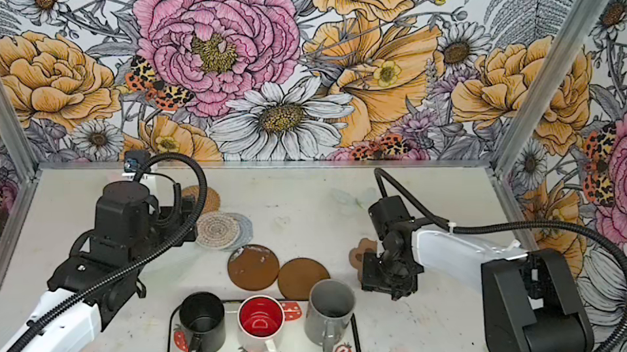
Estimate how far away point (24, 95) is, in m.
1.130
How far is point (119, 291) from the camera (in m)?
0.574
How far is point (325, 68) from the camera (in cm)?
108.6
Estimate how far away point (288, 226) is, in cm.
113.3
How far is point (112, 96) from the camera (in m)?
1.136
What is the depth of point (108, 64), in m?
1.074
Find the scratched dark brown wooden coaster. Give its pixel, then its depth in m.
(254, 267), 1.041 m
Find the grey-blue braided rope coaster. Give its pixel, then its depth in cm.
(246, 224), 112.2 cm
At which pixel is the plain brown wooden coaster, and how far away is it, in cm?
(297, 277), 103.2 cm
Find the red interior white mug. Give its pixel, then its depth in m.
(260, 319), 0.952 m
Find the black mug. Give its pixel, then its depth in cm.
(203, 316), 94.9 cm
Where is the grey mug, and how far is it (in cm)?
(331, 303), 88.7 cm
